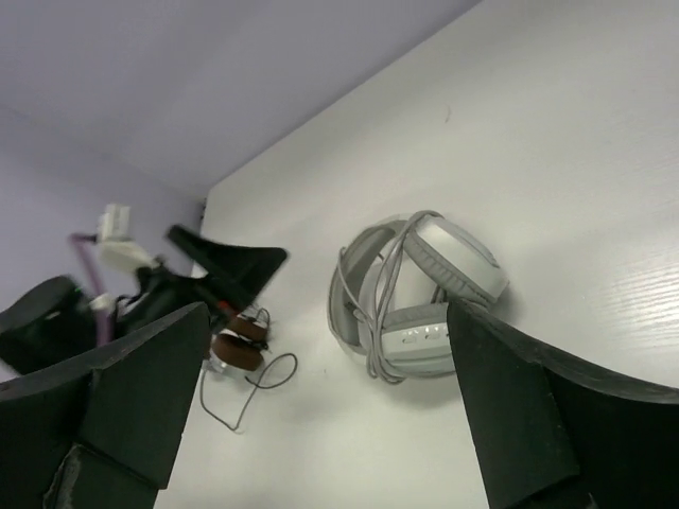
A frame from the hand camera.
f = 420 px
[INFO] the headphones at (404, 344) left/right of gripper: right
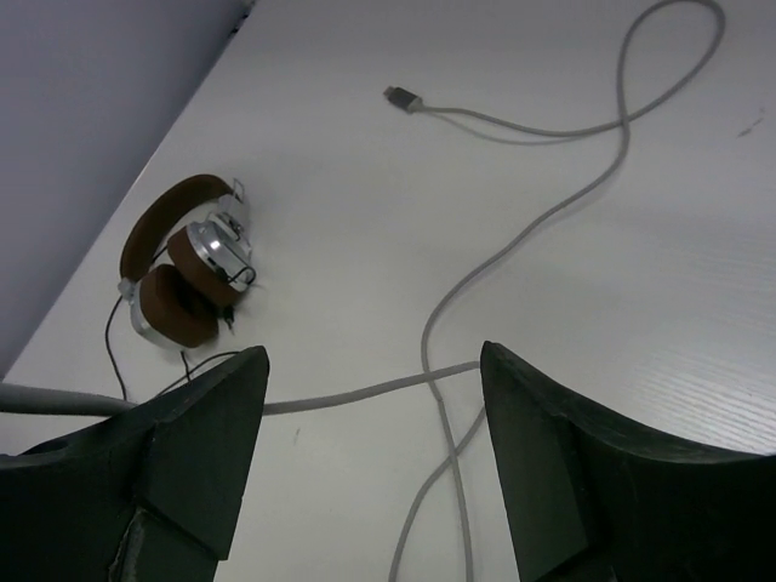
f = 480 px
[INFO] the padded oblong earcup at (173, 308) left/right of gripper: left
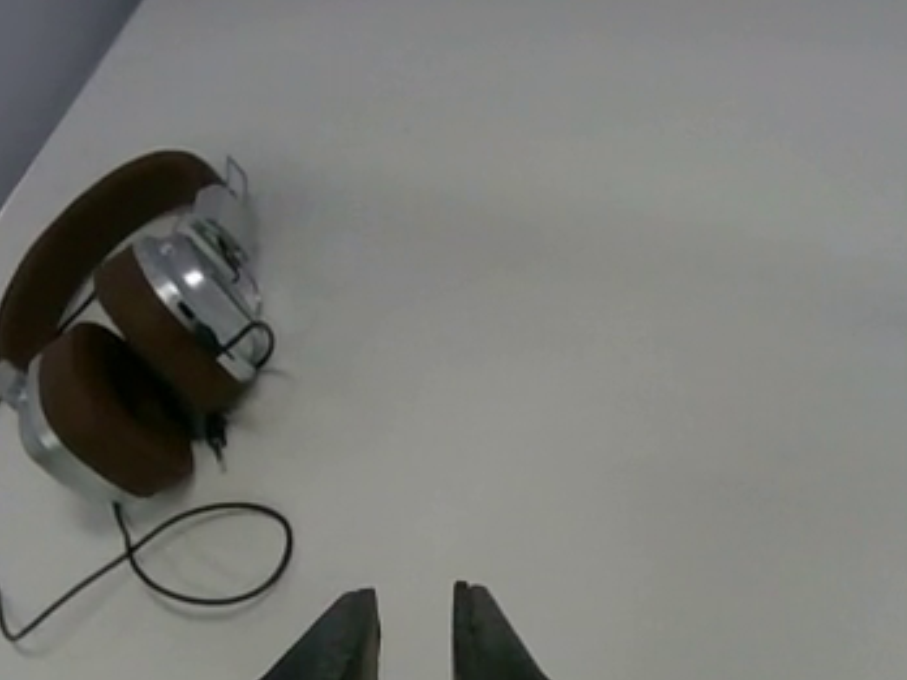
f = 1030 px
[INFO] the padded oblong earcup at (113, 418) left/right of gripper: left
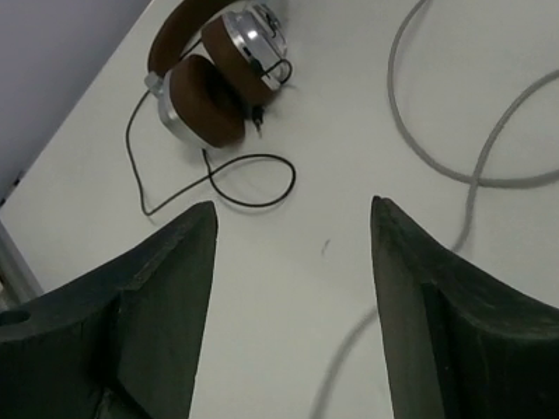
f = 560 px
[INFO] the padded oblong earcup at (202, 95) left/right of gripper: left
